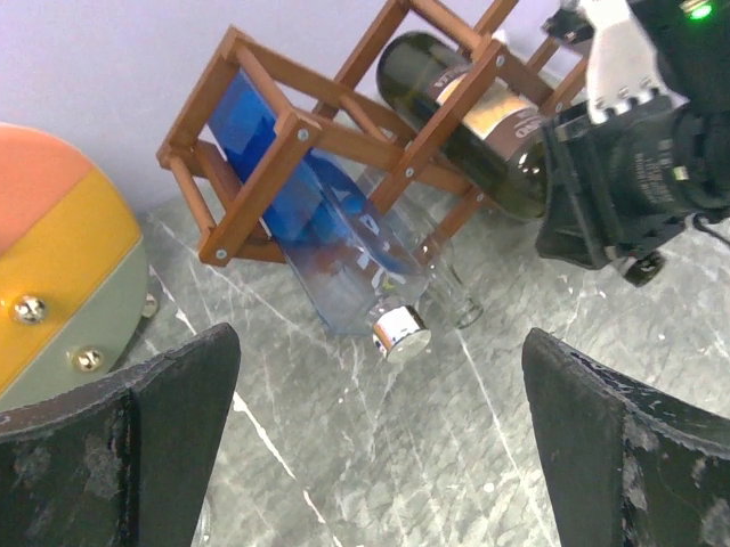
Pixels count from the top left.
Input: Which side of the olive-green wine bottle @ (492,147), left or right in the camera view, faces away from the blue bottle @ (362,276)?
A. left
B. right
Output: B
Input: Seen by the camera, which item is not farther left, the blue bottle @ (362,276) or the olive-green wine bottle @ (492,147)?
A. the blue bottle
B. the olive-green wine bottle
Output: B
Input: If the photo is cropped starting at the upper edge, would the blue bottle @ (362,276) be removed before the olive-green wine bottle @ (492,147)?
A. yes
B. no
Output: B
